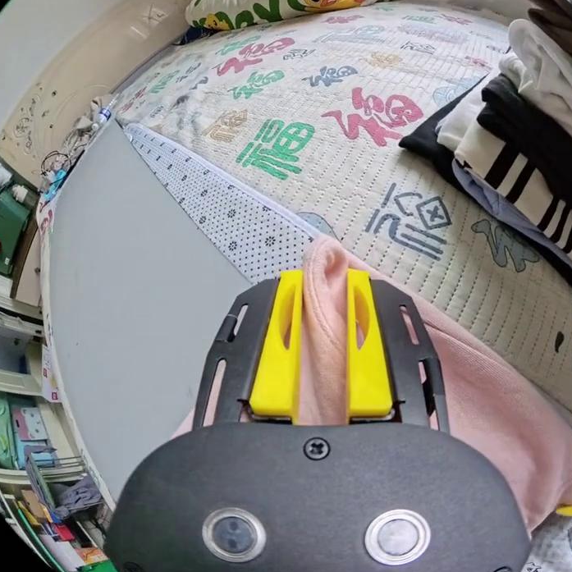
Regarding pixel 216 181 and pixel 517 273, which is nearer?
pixel 517 273

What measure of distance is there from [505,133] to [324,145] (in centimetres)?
22.2

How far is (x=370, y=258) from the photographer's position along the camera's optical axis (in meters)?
0.216

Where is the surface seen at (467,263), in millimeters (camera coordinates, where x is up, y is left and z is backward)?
(20, -179, -181)

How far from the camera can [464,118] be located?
150 mm

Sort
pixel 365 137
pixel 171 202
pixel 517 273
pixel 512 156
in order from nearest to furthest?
1. pixel 512 156
2. pixel 517 273
3. pixel 365 137
4. pixel 171 202

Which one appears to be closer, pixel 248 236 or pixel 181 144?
pixel 248 236

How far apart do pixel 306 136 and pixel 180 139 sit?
299 mm

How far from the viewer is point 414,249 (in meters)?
0.203

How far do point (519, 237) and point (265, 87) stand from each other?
51.6cm

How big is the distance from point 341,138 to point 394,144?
0.073 m

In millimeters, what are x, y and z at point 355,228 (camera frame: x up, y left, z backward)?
(61, -73, -230)

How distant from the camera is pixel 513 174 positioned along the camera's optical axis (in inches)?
4.97

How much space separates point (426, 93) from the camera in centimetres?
23.9

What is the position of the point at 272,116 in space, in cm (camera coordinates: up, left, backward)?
(28.5, 3.2, -32.7)

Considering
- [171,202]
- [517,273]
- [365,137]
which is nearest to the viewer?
[517,273]

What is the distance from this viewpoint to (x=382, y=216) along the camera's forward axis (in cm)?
22.3

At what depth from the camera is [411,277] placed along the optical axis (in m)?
0.199

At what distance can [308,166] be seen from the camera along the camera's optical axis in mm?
273

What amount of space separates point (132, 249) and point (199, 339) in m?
0.227

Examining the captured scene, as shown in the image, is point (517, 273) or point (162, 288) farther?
point (162, 288)

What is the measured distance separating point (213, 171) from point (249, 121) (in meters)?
0.122

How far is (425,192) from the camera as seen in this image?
21.1 centimetres
